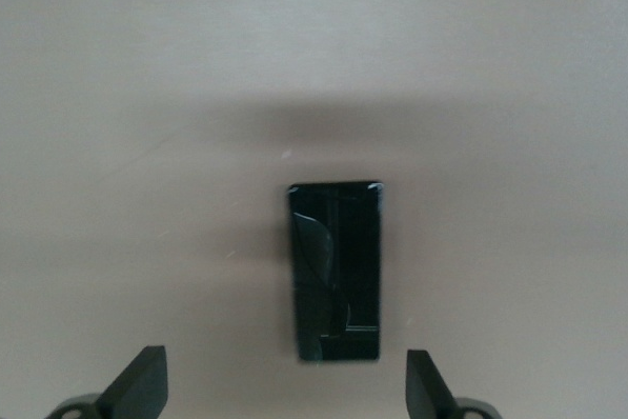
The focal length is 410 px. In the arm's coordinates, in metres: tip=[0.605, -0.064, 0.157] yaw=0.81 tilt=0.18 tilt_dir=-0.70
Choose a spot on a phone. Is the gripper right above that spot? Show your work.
Phone: pixel (336, 282)
Where the gripper would land: (298, 231)
Offset right in the image ≈ 0.029 m
Offset up in the image ≈ -0.043 m
Image right, in the arm's axes = (cos(yaw), sin(yaw)) = (cos(0.81), sin(0.81)) = (0.689, 0.724)
Image up, in the arm's axes = (-sin(yaw), cos(yaw)) = (-0.724, 0.689)
Move = offset right × image right + offset up × image up = 0.029 × (0.689, 0.724) + (-0.043) × (-0.724, 0.689) = (0.051, -0.009) m
Goal = tip + move = (0.605, -0.064) + (0.051, -0.009) = (0.656, -0.073) m
Distance to move = √(0.051² + (-0.009)²) = 0.052 m
Lined up (within 0.02 m)? 0.052 ≥ 0.02, so no
